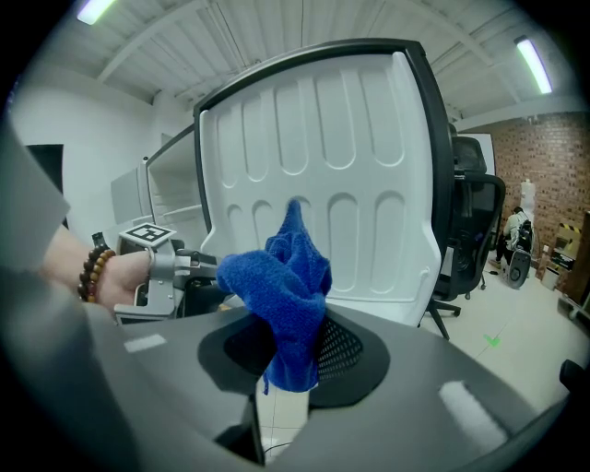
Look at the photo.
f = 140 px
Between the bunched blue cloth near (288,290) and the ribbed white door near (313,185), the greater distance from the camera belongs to the ribbed white door.
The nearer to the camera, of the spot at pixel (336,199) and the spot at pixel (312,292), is the spot at pixel (312,292).
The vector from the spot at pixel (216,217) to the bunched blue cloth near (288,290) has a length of 0.221 m.
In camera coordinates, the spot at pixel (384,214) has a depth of 0.158 m.
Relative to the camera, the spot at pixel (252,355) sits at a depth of 0.068 m.
